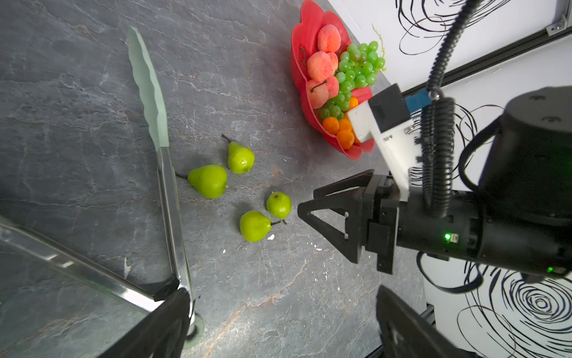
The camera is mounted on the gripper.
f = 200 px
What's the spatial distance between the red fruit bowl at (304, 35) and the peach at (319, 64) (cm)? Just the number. 6.9
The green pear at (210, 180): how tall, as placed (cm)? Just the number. 2.9
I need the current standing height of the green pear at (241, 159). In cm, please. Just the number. 2.6
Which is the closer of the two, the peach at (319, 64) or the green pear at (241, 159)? green pear
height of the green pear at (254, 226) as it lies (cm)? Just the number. 3.4
